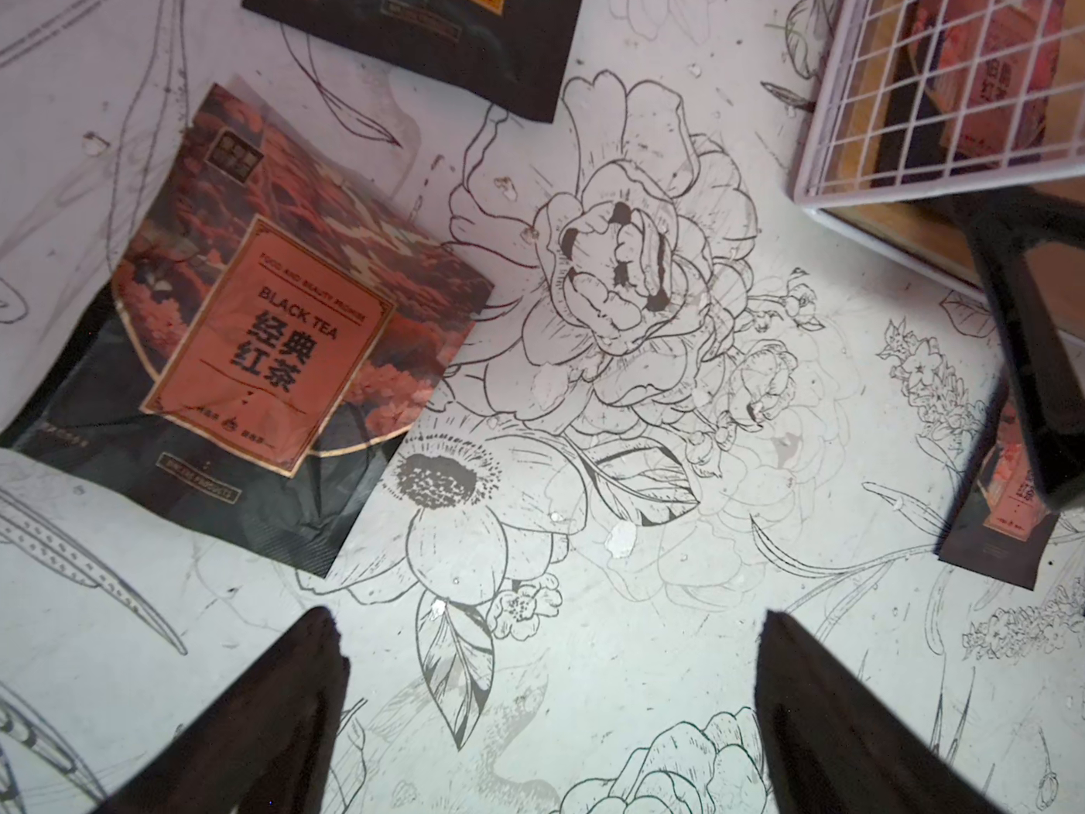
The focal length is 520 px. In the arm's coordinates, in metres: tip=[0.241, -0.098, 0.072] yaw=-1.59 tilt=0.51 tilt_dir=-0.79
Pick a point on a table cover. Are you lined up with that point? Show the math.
Table cover: at (638, 597)
Spot straight below the gripper: (475, 501)
Offset right in the image ≈ 0.057 m
Offset up in the image ≈ -0.041 m
Image right, in the arm's axes = (cos(yaw), sin(yaw)) = (cos(-1.59), sin(-1.59)) = (-0.019, -1.000)
Image up, in the arm's axes = (-sin(yaw), cos(yaw)) = (1.000, -0.019)
Move = offset right × image right + offset up × image up = 0.057 × (-0.019, -1.000) + (-0.041) × (1.000, -0.019) = (-0.042, -0.056) m
Target = tip + move = (0.241, -0.098) + (-0.042, -0.056) = (0.199, -0.154) m
Distance to move = √((-0.042)² + (-0.056)²) = 0.070 m
Lined up (within 0.02 m)? 0.070 ≥ 0.02, so no
